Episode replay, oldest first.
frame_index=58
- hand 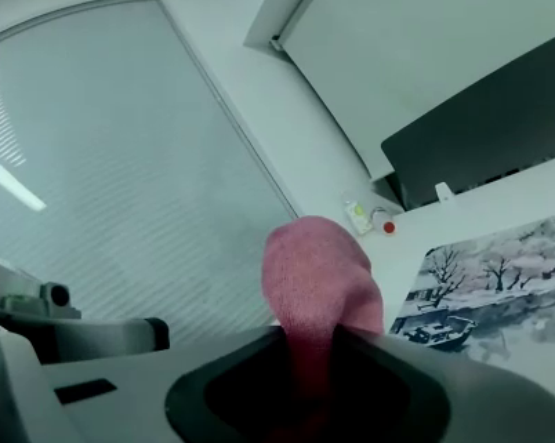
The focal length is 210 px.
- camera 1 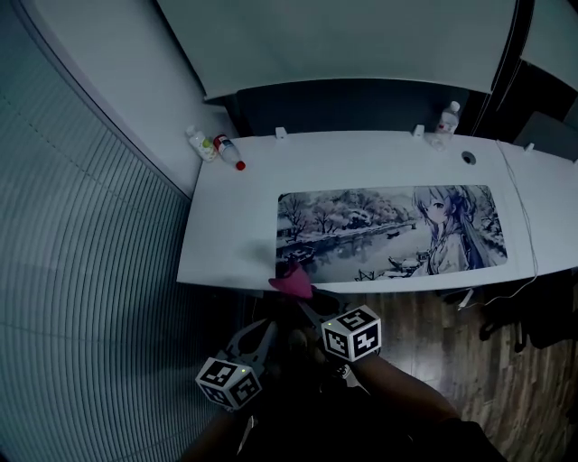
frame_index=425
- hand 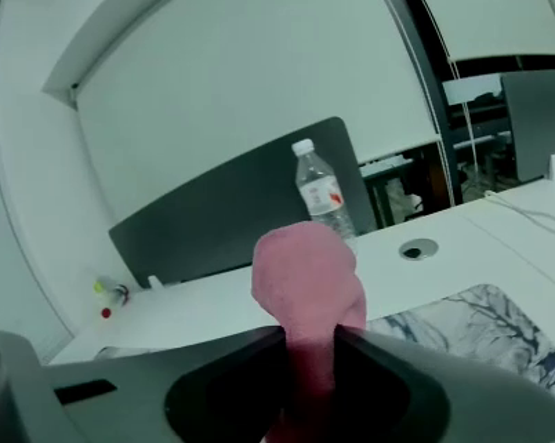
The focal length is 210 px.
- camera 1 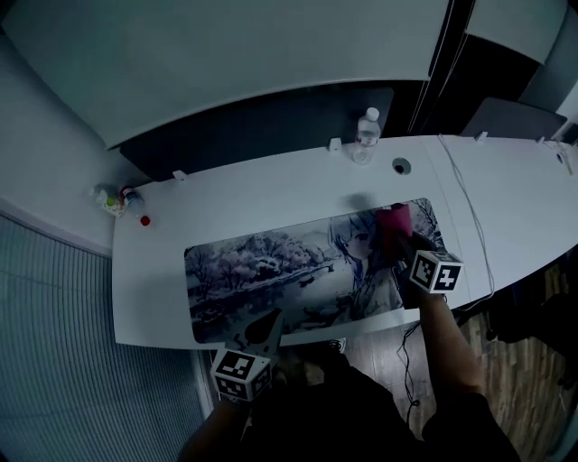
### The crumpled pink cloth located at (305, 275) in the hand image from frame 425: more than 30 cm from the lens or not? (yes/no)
no

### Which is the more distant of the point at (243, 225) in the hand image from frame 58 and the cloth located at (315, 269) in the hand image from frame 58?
The point at (243, 225) in the hand image from frame 58 sits farther back.

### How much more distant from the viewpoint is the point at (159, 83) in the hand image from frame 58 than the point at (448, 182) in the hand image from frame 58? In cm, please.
Around 16.0 cm, I think.

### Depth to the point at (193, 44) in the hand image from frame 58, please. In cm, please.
Its depth is about 69.4 cm.

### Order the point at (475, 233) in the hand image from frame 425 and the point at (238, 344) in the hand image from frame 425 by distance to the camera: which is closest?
The point at (238, 344) in the hand image from frame 425 is closer to the camera.

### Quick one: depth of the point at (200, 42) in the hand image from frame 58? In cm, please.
About 70.8 cm from the camera.

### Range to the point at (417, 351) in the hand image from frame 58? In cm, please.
5.7 cm from the camera.

